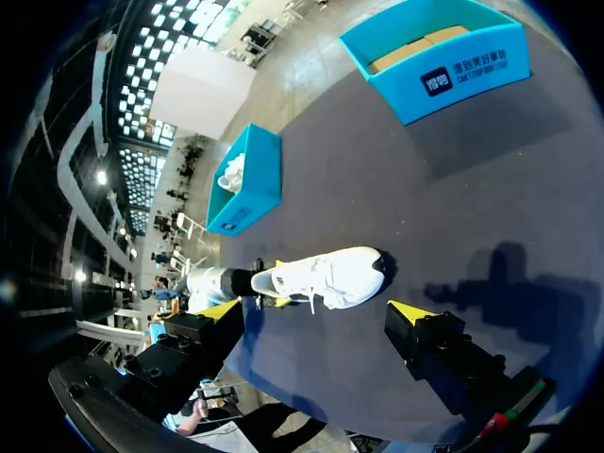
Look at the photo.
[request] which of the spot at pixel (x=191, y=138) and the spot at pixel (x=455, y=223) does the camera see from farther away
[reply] the spot at pixel (x=191, y=138)
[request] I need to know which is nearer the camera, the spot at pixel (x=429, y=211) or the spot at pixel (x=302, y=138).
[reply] the spot at pixel (x=429, y=211)
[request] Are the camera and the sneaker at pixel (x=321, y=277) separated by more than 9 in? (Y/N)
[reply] Y
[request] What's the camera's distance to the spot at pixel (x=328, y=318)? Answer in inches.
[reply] approximately 15.7 in
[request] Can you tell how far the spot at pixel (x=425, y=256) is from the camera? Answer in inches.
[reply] approximately 11.2 in
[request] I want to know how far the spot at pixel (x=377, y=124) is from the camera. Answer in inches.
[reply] approximately 15.4 in
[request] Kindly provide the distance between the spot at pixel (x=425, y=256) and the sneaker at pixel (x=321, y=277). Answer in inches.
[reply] approximately 6.9 in
